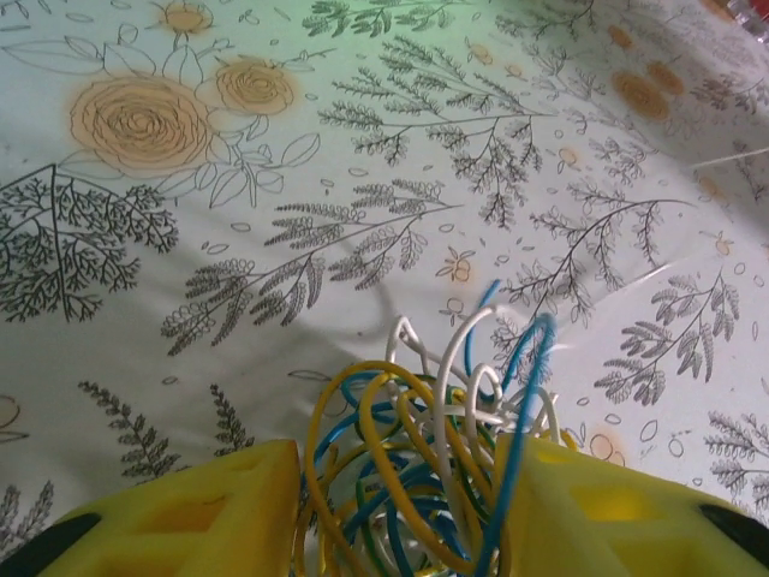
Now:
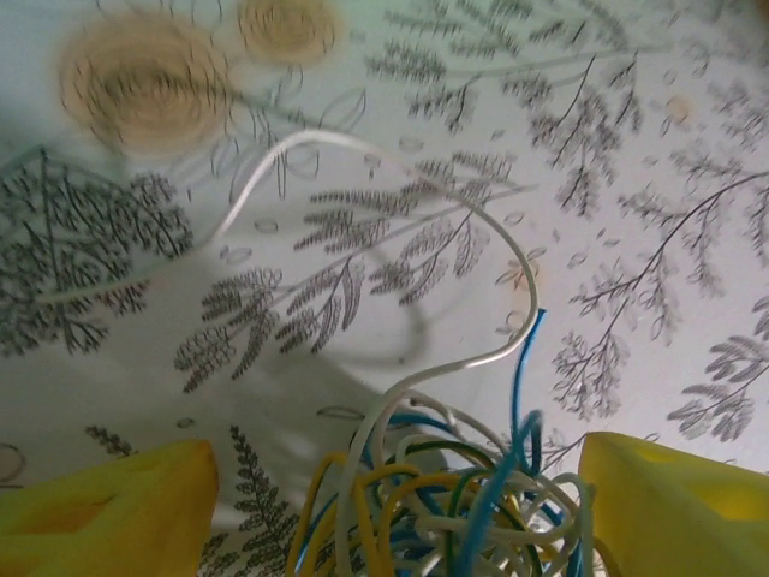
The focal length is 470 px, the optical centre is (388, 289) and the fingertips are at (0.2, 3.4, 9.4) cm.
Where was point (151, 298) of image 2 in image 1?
[142, 279]
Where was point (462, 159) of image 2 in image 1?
[400, 184]
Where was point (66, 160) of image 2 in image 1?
[73, 174]
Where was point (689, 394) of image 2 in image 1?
[609, 367]
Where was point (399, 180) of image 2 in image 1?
[350, 198]
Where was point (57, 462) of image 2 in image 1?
[50, 411]
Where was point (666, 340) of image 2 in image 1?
[583, 323]
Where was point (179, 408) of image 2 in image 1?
[165, 368]
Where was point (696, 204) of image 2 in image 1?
[593, 223]
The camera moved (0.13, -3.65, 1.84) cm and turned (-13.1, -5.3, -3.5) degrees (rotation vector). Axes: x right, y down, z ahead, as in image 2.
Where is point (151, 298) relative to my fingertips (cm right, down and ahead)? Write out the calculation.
In image 1: (142, 279)
Lens distortion: small
Corrected for the turn = (142, 279) rotated by (13.1, 5.3, 3.5) degrees = (192, 158)
Shift in y = 158 − 298 = -140 px
Pixels from centre = 158 − 289 = -131 px
Depth = (focal length × move down − pixels from centre × move ahead) ÷ shift = (470 × (-3.65) − (-131) × 1.84) ÷ (-140) = (-1715.5 − (-241.04)) ÷ (-140) = -1474.46 ÷ (-140) = 10.5 cm
Right of the camera = (x − centre x) × depth ÷ focal length = (151 − 388) × 10.5 ÷ 470 = -5.3 cm
Down from the camera = (y − centre y) × depth ÷ focal length = (298 − 289) × 10.5 ÷ 470 = 0.2 cm
Offset = (right, down, depth) − fingertips = (-5.3, 0.2, 10.5) − (0.2, 3.4, 9.4) = (-5.5, -3.2, 1.1) cm
Between the fingers? no
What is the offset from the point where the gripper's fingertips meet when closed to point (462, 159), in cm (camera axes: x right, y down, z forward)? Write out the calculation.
In image 1: (400, 184)
Lens distortion: small
Corrected for the turn = (400, 184) rotated by (13.1, 5.3, 3.5) degrees = (457, 64)
Shift in y = 64 − 159 = -95 px
Pixels from centre = 64 − 289 = -225 px
Depth = (focal length × move down − pixels from centre × move ahead) ÷ shift = (470 × (-3.65) − (-225) × 1.84) ÷ (-95) = (-1715.5 − (-414)) ÷ (-95) = -1301.5 ÷ (-95) = 13.7 cm
Right of the camera = (x − centre x) × depth ÷ focal length = (462 − 388) × 13.7 ÷ 470 = 2.2 cm
Down from the camera = (y − centre y) × depth ÷ focal length = (159 − 289) × 13.7 ÷ 470 = -3.8 cm
Offset = (right, down, depth) − fingertips = (2.2, -3.8, 13.7) − (0.2, 3.4, 9.4) = (2.0, -7.2, 4.3) cm
Between the fingers? no
